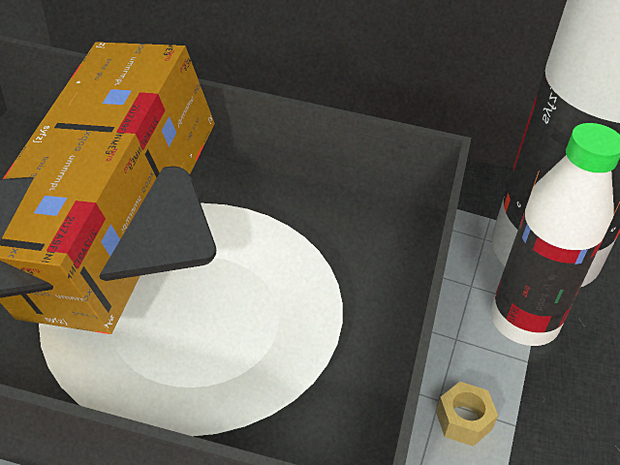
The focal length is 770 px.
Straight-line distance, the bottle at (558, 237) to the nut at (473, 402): 11.8 cm.
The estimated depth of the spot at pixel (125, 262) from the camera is 47.5 cm.
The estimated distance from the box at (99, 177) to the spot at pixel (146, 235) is 4.9 cm.
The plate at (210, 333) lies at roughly 51.6 cm from the camera.
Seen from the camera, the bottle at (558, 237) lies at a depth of 46.0 cm.
